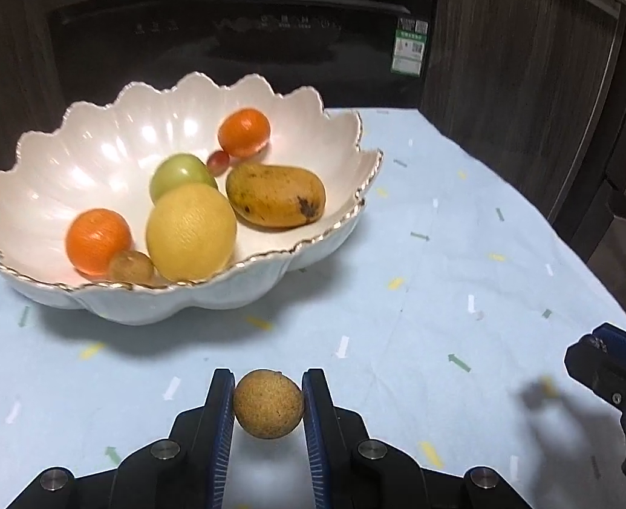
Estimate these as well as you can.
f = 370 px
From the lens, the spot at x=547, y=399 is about 18.1 centimetres away.
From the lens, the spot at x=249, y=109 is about 30.2 centimetres away.
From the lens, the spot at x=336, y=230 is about 17.8 centimetres away.
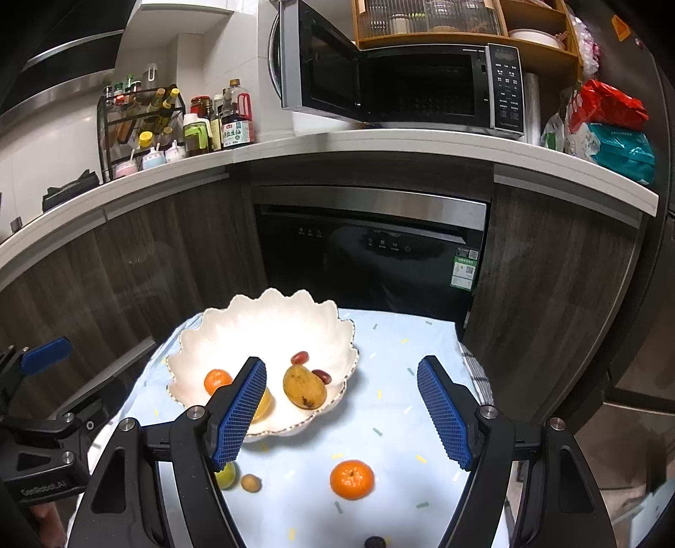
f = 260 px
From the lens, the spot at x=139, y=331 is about 49.3 centimetres away.
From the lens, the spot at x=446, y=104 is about 48.8 centimetres away.
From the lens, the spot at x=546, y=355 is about 42.2 centimetres away.
